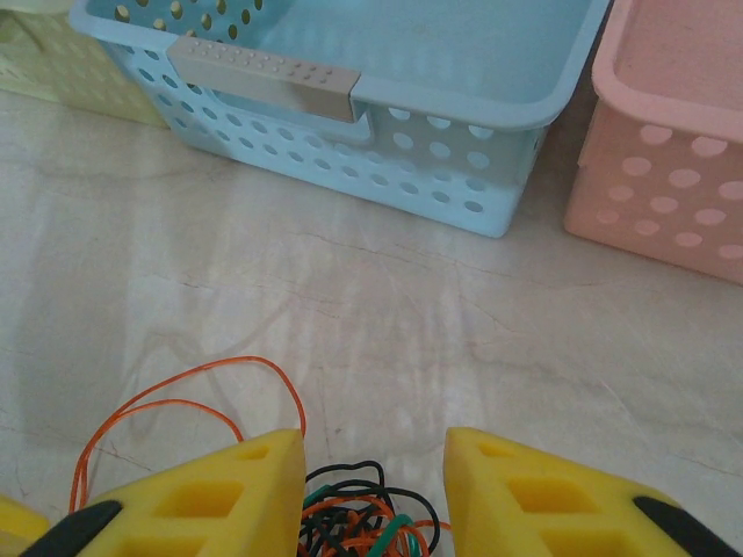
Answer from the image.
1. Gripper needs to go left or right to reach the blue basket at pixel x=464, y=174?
Right
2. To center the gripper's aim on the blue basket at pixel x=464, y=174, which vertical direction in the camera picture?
Up
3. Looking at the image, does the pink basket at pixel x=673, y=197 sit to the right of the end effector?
Yes
